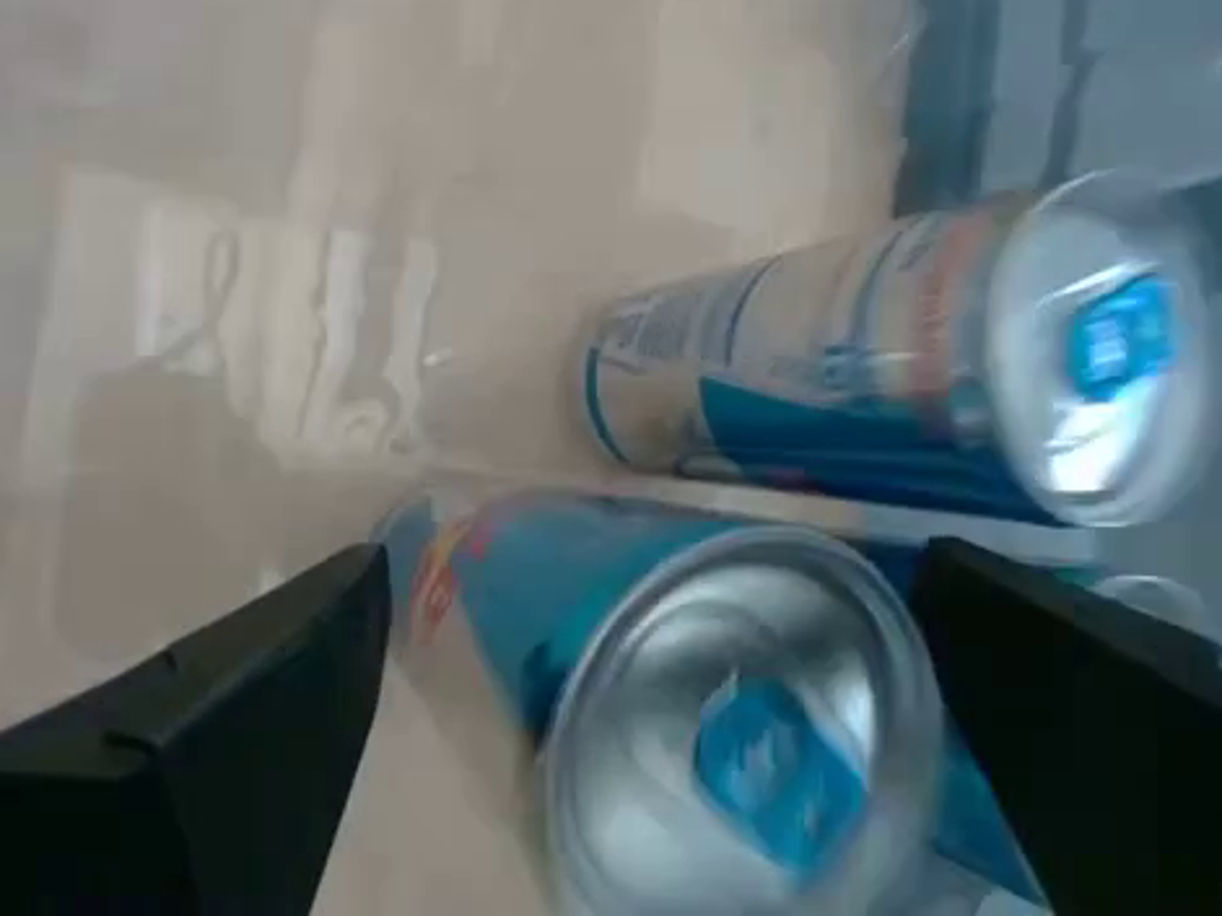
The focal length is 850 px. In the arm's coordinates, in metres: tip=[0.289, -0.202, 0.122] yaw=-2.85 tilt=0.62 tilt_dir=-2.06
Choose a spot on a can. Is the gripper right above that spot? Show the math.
Can: at (953, 361)
Going straight down, the gripper lands at: (398, 544)
Gap right in the image ≈ 0.043 m
Gap up in the image ≈ 0.031 m
Image right, in the arm's axes = (cos(yaw), sin(yaw)) = (cos(-2.85), sin(-2.85)) = (-0.958, -0.287)
Image up, in the arm's axes = (-sin(yaw), cos(yaw)) = (0.287, -0.958)
Move = gap right × image right + gap up × image up = 0.043 × (-0.958, -0.287) + 0.031 × (0.287, -0.958) = (-0.032, -0.042) m
New position = tip + move = (0.289, -0.202) + (-0.032, -0.042) = (0.257, -0.244) m
Length of the move = √((-0.032)² + (-0.042)²) = 0.053 m
Lined up (within 0.02 m)? 0.053 ≥ 0.02, so no
